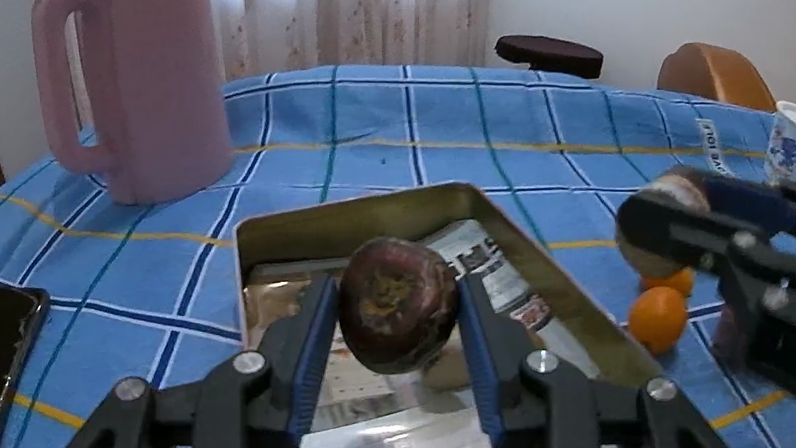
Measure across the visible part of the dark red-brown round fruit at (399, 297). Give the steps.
Actual size ≈ 4.0 cm
Opposite edges: (398, 374), (400, 239)
Size in pixels = √((400 − 398)² + (374 − 239)²) = 135 px
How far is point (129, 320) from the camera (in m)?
0.19
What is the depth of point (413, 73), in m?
0.44
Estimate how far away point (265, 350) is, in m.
0.08
